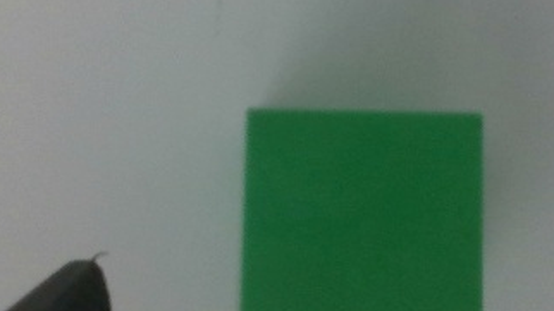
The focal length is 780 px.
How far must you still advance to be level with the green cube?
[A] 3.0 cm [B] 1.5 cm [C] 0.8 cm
A

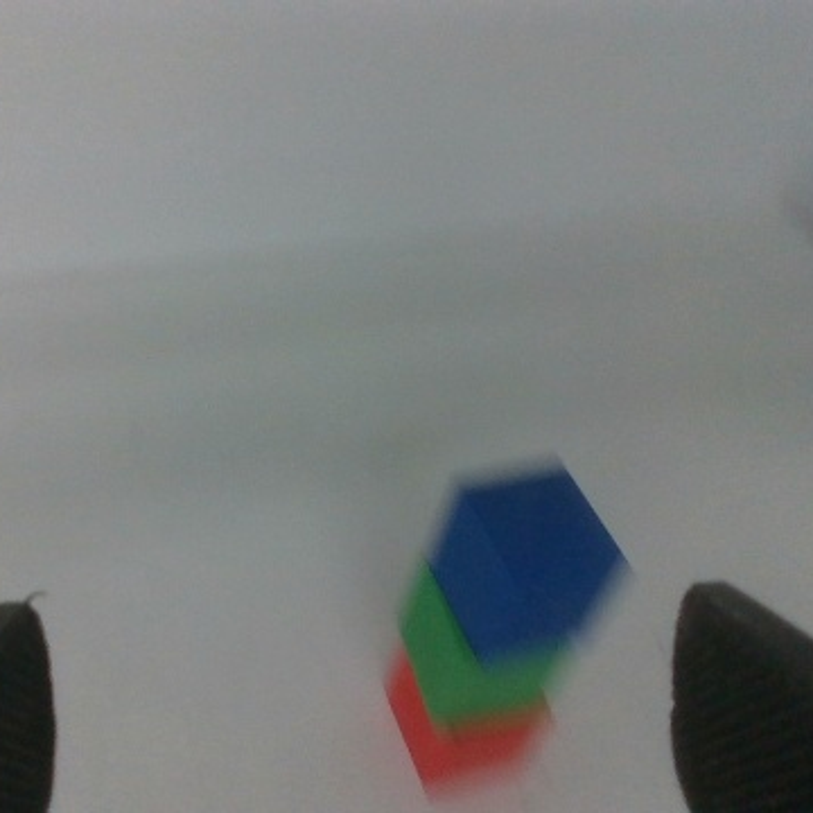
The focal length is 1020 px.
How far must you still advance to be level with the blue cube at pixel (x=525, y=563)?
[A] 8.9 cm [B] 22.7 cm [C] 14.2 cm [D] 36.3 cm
B

